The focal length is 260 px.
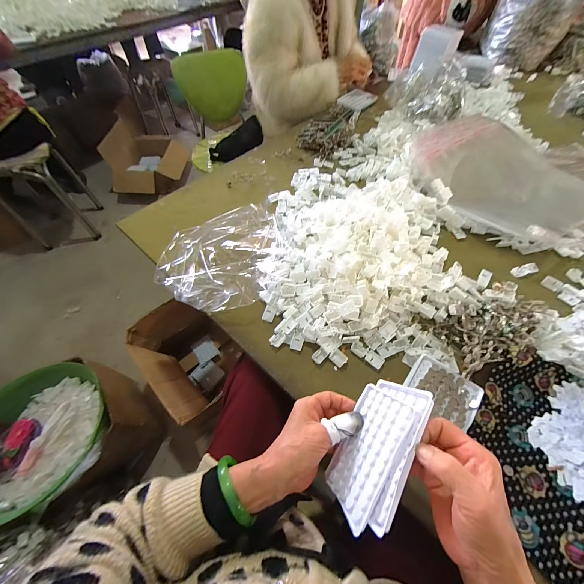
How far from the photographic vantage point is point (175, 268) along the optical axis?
0.491 m

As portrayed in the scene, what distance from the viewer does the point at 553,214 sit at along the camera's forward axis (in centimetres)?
61.7

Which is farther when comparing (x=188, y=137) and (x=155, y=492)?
(x=188, y=137)

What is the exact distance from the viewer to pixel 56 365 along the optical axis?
0.830m

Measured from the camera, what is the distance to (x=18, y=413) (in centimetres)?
79.1

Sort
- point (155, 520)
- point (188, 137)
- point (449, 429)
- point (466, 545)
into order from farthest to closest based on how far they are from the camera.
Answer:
1. point (188, 137)
2. point (155, 520)
3. point (449, 429)
4. point (466, 545)

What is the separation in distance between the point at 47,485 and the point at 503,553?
952 mm

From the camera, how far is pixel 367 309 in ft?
1.471

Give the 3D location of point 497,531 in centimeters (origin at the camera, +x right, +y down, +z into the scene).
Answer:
(15.3, 17.8, 19.3)

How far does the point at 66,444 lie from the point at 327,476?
2.661 feet

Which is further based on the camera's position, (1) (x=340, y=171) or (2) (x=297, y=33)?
(2) (x=297, y=33)

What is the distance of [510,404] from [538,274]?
0.304m

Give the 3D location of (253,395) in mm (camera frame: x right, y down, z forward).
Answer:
(-64, 173, 436)

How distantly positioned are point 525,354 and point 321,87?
96.8 cm

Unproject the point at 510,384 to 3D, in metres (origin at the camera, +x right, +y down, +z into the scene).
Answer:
(0.337, 0.142, 0.399)

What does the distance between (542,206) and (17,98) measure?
196.8 centimetres

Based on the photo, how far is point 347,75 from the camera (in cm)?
88.9

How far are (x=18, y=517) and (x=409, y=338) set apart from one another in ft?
3.188

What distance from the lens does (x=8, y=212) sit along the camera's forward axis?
1307mm

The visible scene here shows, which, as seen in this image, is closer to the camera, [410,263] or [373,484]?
[373,484]

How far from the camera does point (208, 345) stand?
1.162 metres

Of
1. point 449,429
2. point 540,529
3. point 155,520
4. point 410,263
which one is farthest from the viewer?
point 410,263

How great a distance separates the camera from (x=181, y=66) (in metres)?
1.166
